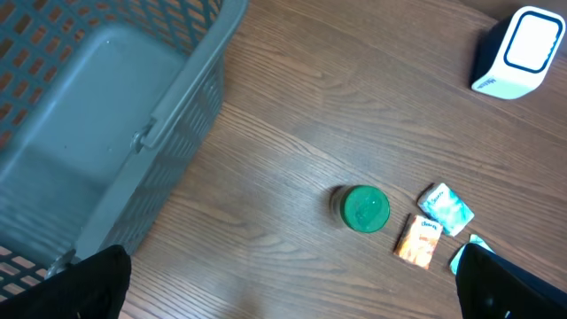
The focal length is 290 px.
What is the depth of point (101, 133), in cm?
45.6
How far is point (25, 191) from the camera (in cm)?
43.6
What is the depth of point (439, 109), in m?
0.51
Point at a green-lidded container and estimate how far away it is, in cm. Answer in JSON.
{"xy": [359, 202], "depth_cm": 39.5}
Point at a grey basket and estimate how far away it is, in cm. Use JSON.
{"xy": [112, 62], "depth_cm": 47.0}
